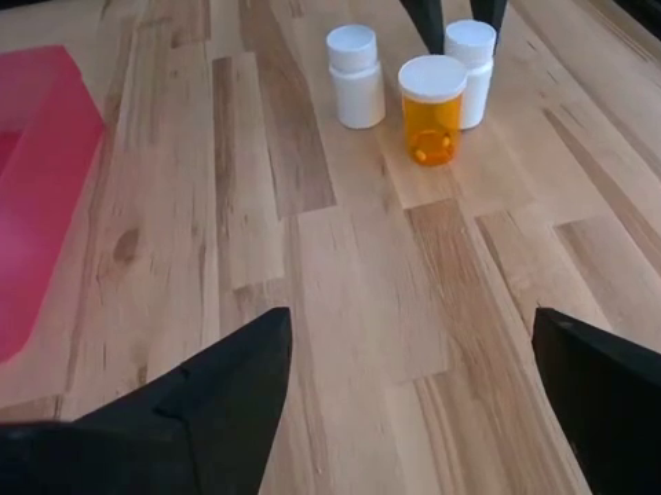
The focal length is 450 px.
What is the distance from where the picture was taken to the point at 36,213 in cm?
31.6

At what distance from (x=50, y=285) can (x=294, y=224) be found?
0.172 metres

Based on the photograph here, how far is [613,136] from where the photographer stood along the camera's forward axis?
0.318 m

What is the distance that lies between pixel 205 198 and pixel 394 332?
18.2 centimetres

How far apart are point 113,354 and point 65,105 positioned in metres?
0.207

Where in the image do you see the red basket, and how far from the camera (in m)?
(11, 206), 0.291 m

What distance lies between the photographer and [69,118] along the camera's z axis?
0.371m

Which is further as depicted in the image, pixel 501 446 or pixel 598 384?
pixel 501 446

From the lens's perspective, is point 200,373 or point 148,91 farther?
point 148,91

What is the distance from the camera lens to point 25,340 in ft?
0.975

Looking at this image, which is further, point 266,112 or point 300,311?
point 266,112

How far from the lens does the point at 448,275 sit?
0.900 feet

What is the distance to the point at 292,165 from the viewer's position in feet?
1.167

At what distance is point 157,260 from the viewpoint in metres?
0.322

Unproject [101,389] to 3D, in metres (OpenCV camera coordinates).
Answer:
(-0.132, 0.083, 0.271)

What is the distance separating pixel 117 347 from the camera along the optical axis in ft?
0.938

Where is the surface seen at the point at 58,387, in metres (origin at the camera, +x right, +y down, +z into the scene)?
(-0.159, 0.082, 0.277)

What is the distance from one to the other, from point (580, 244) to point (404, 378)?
0.470 ft
